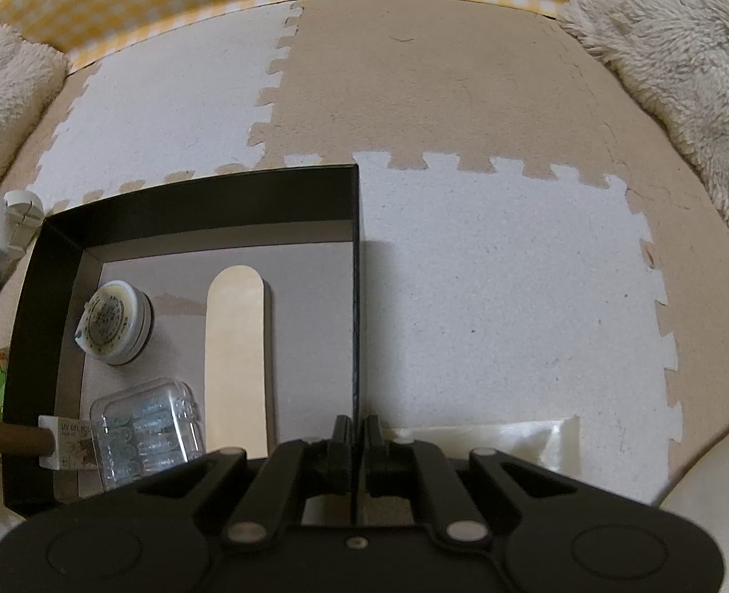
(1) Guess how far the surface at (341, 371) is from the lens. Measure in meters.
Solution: roughly 0.191 m
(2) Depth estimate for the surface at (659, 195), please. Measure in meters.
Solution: roughly 0.230 m
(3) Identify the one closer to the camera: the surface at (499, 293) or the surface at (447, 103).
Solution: the surface at (499, 293)
